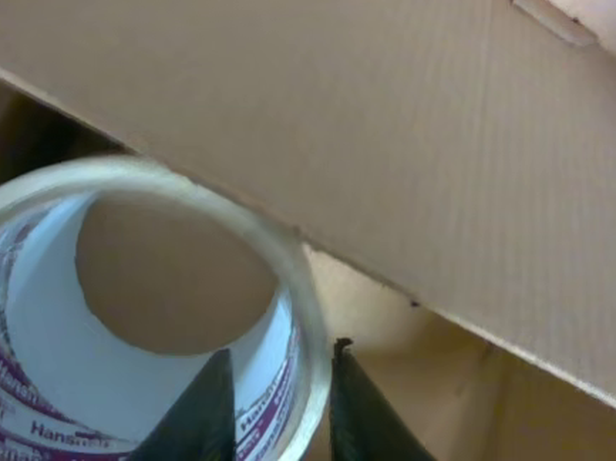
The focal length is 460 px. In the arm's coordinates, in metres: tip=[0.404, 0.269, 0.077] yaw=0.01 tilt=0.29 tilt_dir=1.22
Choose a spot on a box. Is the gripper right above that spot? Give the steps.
Box: at (337, 81)
Where the gripper would land: (282, 366)
Gap right in the picture ≈ 0.012 m
Gap up in the picture ≈ 0.059 m
Picture right, in the arm's axes = (cos(yaw), sin(yaw)) = (cos(0.01), sin(0.01)) = (1.000, 0.010)
Picture up, in the arm's axes = (-sin(yaw), cos(yaw)) = (-0.010, 1.000)
Move = gap right * picture right + gap up * picture up = 0.012 * (1.000, 0.010) + 0.059 * (-0.010, 1.000) = (0.011, 0.059) m
New position = tip + move = (0.404, 0.269) + (0.011, 0.059) = (0.415, 0.328) m
Distance to move = sqrt(0.011^2 + 0.059^2) = 0.060 m
Lined up (within 0.02 m)? 0.060 >= 0.02, so no
